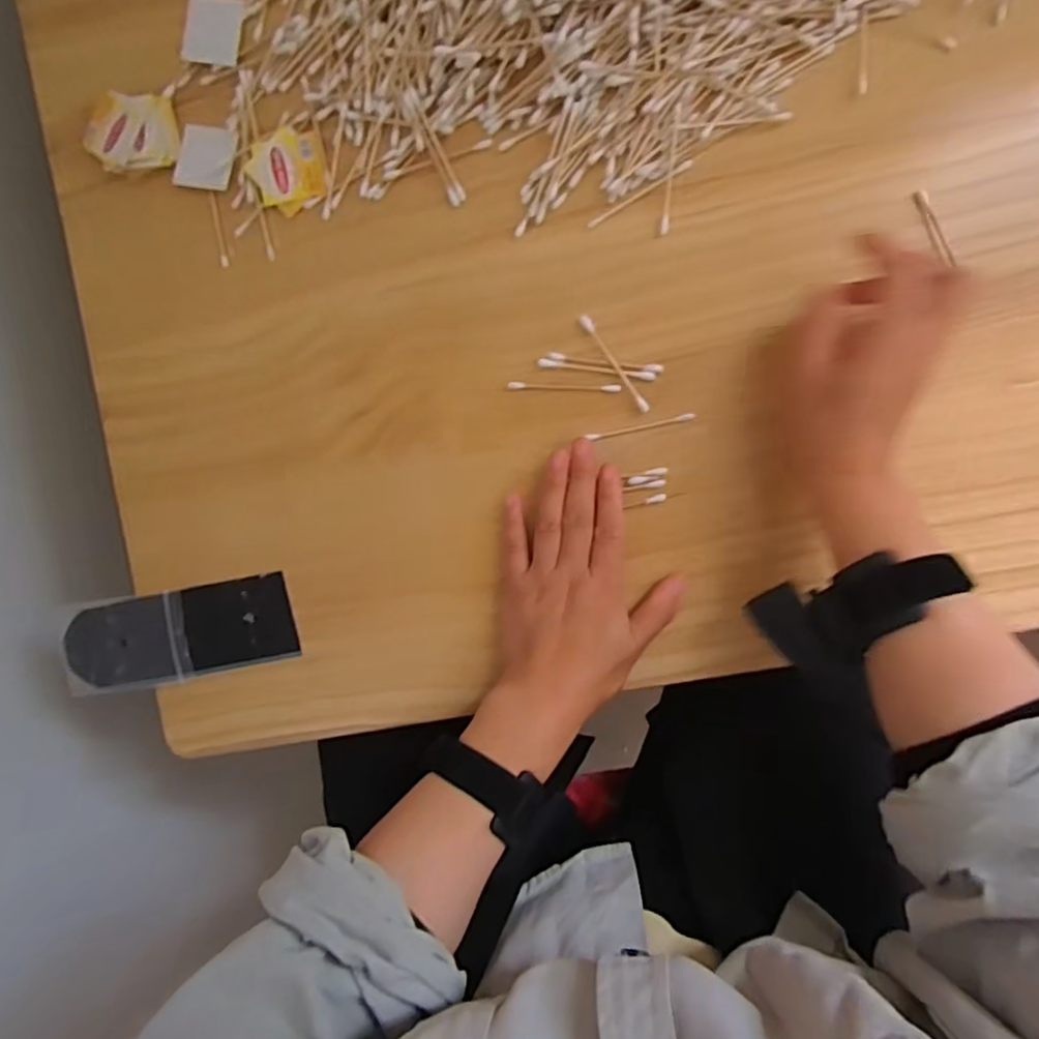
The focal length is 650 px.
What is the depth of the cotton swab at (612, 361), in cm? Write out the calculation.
Opposite edges: (580, 315), (647, 413)
Real span ≈ 7.3 cm
Apparent span = √((647 − 580)² + (413 − 315)²) = 119 px
Depth = focal length × real span ÷ apparent span = 650 × 7.3 ÷ 119 = 39.9 cm
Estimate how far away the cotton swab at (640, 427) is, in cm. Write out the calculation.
Opposite edges: (586, 439), (696, 415)
Real span ≈ 7.1 cm
Apparent span = √((696 − 586)² + (439 − 415)²) = 113 px
Depth = focal length × real span ÷ apparent span = 650 × 7.1 ÷ 113 = 40.8 cm
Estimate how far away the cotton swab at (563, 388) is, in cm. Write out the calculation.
Opposite edges: (506, 386), (621, 388)
Real span ≈ 7.2 cm
Apparent span = √((621 − 506)² + (388 − 386)²) = 115 px
Depth = focal length × real span ÷ apparent span = 650 × 7.2 ÷ 115 = 40.7 cm
